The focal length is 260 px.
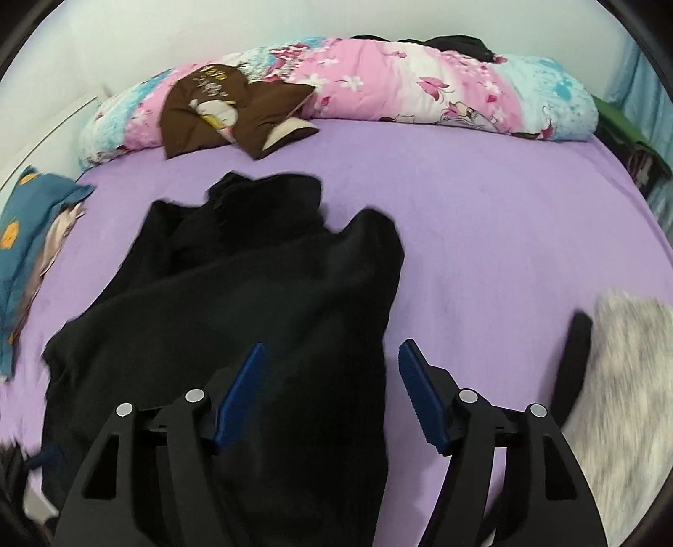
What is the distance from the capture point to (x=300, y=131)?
486 mm

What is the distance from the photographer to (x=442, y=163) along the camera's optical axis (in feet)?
1.336

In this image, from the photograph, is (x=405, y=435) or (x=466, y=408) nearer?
(x=466, y=408)

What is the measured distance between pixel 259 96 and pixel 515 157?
598 mm

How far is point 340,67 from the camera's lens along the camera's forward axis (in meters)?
0.479

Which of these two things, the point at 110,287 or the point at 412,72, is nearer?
the point at 110,287

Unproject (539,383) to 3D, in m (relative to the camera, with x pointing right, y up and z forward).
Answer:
(0.228, -0.110, 0.197)

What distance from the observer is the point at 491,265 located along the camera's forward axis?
11.23 inches

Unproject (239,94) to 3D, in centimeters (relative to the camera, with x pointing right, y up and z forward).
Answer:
(-22.0, 45.8, 47.9)

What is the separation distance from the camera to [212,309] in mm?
246

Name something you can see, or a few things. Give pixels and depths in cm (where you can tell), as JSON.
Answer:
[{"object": "floral quilt", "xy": [379, 84], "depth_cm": 46.6}, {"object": "white fluffy cloth", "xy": [623, 379]}, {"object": "bed", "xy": [484, 219], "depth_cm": 32.7}, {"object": "black garment", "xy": [253, 295], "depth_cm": 23.9}]

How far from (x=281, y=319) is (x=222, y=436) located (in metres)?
0.162

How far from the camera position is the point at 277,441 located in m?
0.169

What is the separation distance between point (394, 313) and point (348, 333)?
3.41 inches

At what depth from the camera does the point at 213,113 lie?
47.9 centimetres

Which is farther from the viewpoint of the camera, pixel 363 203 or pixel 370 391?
pixel 363 203

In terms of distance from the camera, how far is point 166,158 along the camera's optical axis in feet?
1.825

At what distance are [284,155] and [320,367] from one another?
43.4 centimetres
